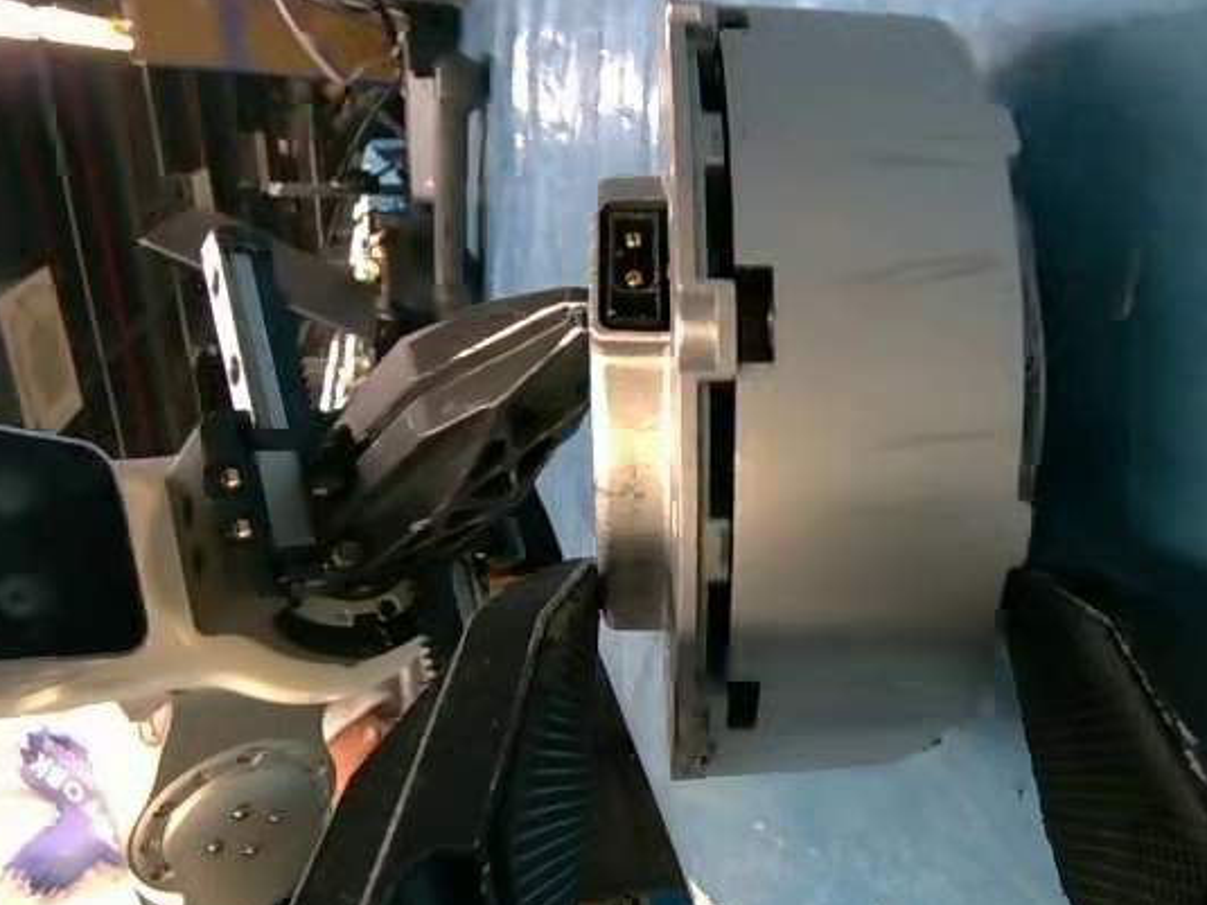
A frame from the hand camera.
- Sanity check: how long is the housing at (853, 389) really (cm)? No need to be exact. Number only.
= 9
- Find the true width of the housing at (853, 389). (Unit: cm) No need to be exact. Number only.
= 4
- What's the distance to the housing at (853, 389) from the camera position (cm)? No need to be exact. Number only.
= 8
